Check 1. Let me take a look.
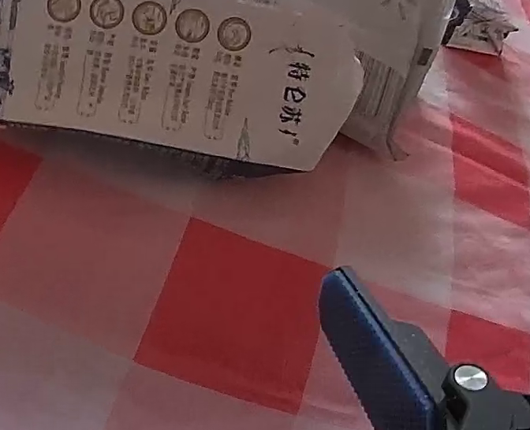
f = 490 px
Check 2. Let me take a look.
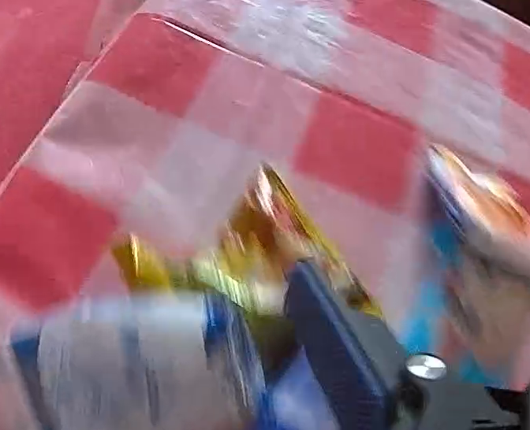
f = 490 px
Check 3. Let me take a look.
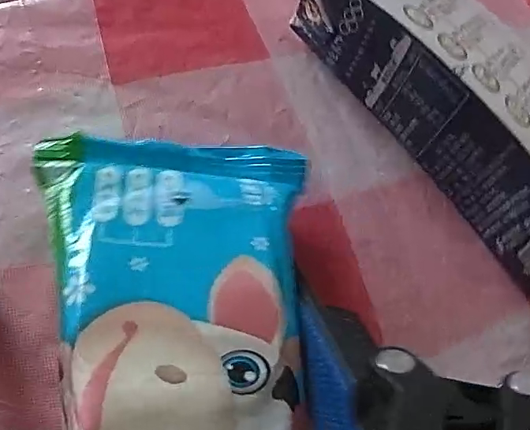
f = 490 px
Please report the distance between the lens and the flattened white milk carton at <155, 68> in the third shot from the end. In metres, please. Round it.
around 0.15 meters
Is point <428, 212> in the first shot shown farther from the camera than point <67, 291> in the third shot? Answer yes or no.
yes
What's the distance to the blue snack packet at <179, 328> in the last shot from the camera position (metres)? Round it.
around 0.09 meters
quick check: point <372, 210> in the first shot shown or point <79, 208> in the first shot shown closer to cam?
point <79, 208> in the first shot shown
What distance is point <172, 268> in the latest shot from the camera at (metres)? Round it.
around 0.09 meters
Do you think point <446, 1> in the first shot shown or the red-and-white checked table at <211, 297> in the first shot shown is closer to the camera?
the red-and-white checked table at <211, 297> in the first shot shown
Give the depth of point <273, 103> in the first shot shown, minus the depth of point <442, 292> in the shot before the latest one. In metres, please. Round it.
-0.05 meters
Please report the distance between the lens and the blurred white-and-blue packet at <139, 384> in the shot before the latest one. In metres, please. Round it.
around 0.13 meters
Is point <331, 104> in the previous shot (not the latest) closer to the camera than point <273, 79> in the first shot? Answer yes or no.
no
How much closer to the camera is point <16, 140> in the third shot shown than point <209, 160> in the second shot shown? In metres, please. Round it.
0.09 meters
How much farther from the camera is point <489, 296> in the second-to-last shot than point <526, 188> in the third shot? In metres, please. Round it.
0.05 meters
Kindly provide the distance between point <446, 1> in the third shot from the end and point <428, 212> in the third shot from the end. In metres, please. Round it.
around 0.10 meters
